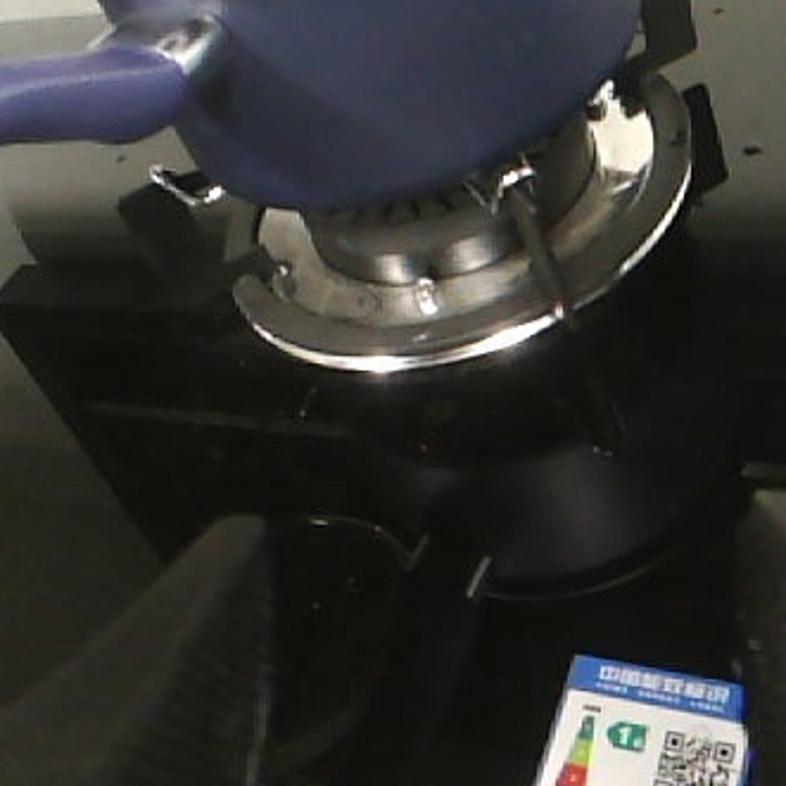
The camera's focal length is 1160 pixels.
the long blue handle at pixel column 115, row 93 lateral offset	Left: 0.09 m.
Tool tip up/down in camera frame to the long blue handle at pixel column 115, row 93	Up.
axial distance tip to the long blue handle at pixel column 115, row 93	0.18 m.
